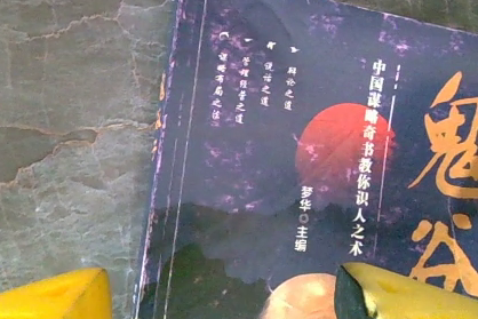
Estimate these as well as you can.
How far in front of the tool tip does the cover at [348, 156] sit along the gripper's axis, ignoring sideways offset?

Approximately 6.3 centimetres.

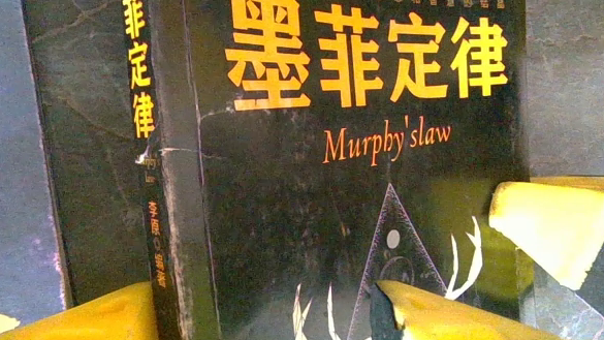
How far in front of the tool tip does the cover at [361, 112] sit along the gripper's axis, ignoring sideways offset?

Approximately 3.8 centimetres.

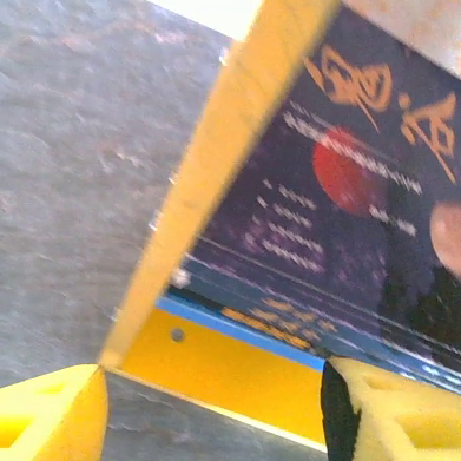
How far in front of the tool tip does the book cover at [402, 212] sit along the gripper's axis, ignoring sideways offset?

Approximately 10.3 centimetres.

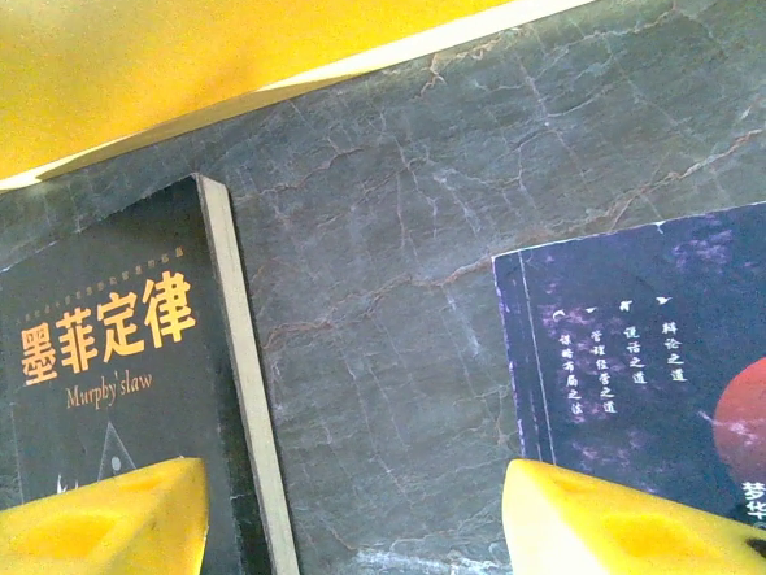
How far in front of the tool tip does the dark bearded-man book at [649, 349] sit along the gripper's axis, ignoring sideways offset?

Approximately 3.7 centimetres.

